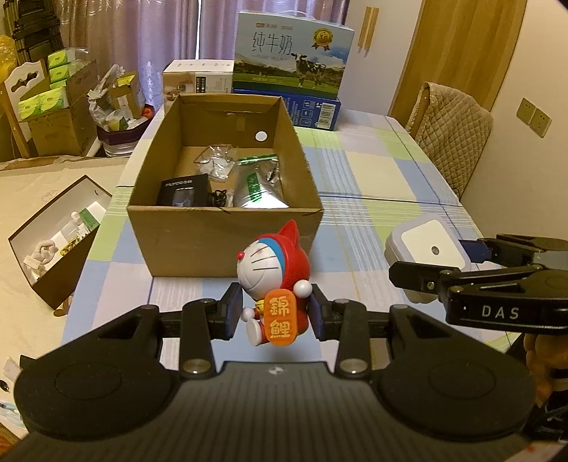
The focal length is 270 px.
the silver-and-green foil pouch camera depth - 40.6 centimeters
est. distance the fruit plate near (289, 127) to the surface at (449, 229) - not found
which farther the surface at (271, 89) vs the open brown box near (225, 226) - the surface at (271, 89)
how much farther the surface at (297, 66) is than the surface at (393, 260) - 35.9 centimeters
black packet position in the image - (183, 192)
